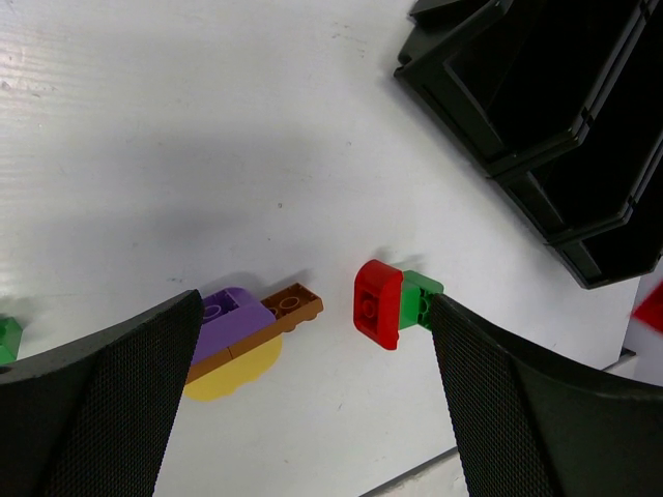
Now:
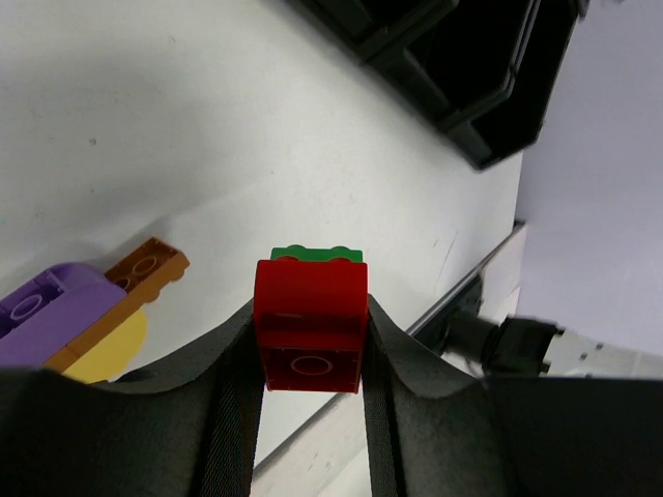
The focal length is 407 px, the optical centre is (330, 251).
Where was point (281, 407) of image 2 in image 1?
[354, 466]
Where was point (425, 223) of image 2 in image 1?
[523, 327]
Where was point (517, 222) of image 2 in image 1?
[627, 350]
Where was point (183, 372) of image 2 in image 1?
on the gripper
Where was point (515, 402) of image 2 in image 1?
on the gripper
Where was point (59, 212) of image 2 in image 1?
[245, 250]
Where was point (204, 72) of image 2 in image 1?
[365, 168]
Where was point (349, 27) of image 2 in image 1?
[484, 149]
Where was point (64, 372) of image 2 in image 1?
[220, 367]
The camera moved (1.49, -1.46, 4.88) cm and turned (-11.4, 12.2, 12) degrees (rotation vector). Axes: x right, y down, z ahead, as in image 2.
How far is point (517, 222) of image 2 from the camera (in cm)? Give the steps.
Same point in image 1: (627, 350)
Lens distortion: small
Without the rotation = (627, 350) rotated by (11.4, -12.2, -12) degrees = (512, 214)
Parallax in y = 214 - 222 = -8 px, too small to triangulate
Depth ~ 72.8 cm
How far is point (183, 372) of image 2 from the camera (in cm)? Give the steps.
Same point in image 1: it moves with the camera, so can't triangulate
Depth ~ 7.7 cm
